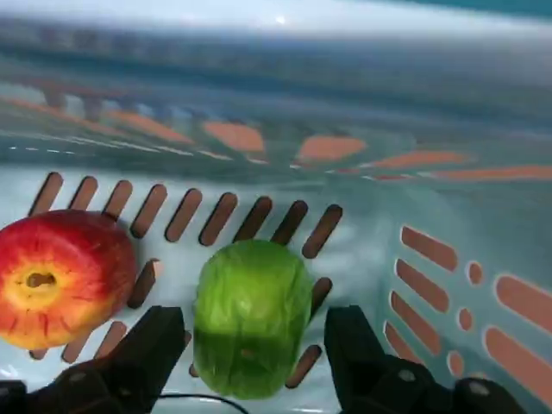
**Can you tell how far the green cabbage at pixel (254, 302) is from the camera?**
approx. 5.7 inches

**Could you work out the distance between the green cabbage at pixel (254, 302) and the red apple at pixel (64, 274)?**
approx. 3.6 inches

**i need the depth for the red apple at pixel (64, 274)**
approx. 6.1 inches

